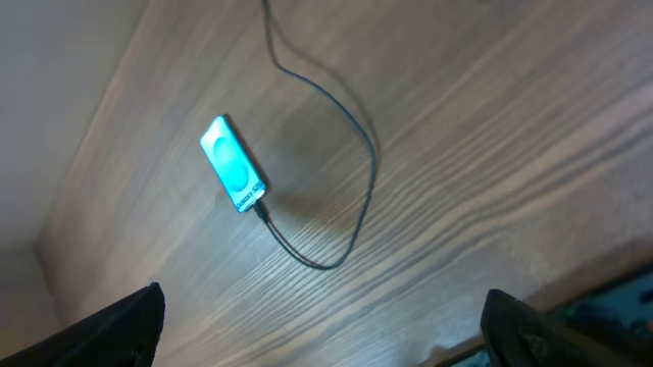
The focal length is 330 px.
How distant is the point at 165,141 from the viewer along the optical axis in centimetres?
60.1

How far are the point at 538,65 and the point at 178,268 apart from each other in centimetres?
61.4

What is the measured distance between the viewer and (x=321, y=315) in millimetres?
446

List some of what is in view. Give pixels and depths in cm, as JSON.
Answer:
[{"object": "phone", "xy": [234, 162], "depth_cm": 50.2}]

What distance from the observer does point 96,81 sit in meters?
0.68

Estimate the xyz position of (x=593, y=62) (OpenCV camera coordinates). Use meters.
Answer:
(0.234, -0.104, 0.284)

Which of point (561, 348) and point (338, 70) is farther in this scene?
point (338, 70)

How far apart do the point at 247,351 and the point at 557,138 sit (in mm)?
508

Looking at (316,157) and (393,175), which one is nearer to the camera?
(393,175)

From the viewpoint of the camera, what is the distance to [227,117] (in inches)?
20.35

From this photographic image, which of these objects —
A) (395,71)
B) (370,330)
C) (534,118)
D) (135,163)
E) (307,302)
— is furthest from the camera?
(135,163)

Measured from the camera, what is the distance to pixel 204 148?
0.54 metres

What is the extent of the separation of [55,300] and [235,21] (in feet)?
3.00

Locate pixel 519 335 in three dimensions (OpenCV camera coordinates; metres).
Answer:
(0.047, 0.036, 0.078)

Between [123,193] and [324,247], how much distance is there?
49.0 centimetres

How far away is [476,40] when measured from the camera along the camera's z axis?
33.0cm

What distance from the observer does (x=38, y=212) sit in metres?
0.88

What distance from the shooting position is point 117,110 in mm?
679
